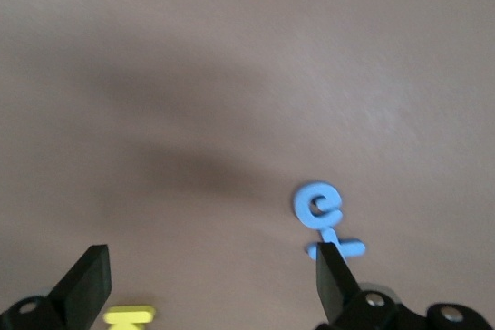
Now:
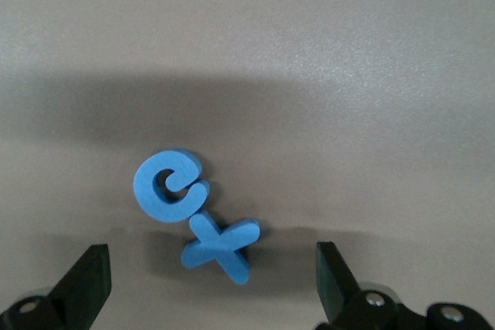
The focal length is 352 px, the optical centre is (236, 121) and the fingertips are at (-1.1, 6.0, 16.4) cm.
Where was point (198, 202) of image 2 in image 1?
[333, 221]
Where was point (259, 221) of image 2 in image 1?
[363, 242]
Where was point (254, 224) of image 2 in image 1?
[361, 243]
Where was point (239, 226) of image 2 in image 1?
[353, 242]
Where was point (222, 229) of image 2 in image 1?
[337, 240]
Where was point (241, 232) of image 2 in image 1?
[353, 247]
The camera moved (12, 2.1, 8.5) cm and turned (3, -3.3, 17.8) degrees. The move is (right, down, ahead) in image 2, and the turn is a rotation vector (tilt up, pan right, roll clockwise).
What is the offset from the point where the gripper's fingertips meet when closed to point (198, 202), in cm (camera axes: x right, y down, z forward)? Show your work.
In image 1: (333, 221)
Lens distortion: small
With the camera's turn undone = (333, 221) rotated by (-3, 3.3, -17.8) degrees = (386, 204)
Shift in x = 386 - 198 = 188 px
Pixels from centre = 386 - 236 = 150 px
Depth = (focal length * move right - pixels from centre * move ahead) / shift = (352 * 12 - 150 * 8.5) / 188 = (4224 - 1275) / 188 = 2949 / 188 = 15.7 cm
Right of the camera = (x - centre x) * depth / focal length = (198 - 236) * 15.7 / 352 = -1.7 cm
Down from the camera = (y - centre y) * depth / focal length = (202 - 121) * 15.7 / 352 = 3.6 cm
Offset = (right, down, depth) - fingertips = (-1.7, 3.6, 15.7) - (-1.1, 6.0, 16.4) = (-0.6, -2.4, -0.7) cm
Between the fingers? no
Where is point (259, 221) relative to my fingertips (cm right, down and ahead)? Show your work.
In image 1: (363, 242)
Lens distortion: small
With the camera's turn undone = (363, 242) rotated by (-3, 3.3, -17.8) degrees = (424, 216)
Shift in x = 424 - 259 = 165 px
Pixels from centre = 424 - 236 = 188 px
Depth = (focal length * move right - pixels from centre * move ahead) / shift = (352 * 12 - 188 * 8.5) / 165 = (4224 - 1598) / 165 = 2626 / 165 = 15.9 cm
Right of the camera = (x - centre x) * depth / focal length = (259 - 236) * 15.9 / 352 = 1.0 cm
Down from the camera = (y - centre y) * depth / focal length = (221 - 121) * 15.9 / 352 = 4.5 cm
Offset = (right, down, depth) - fingertips = (1.0, 4.5, 15.9) - (-1.1, 6.0, 16.4) = (2.1, -1.5, -0.5) cm
Between the fingers? maybe
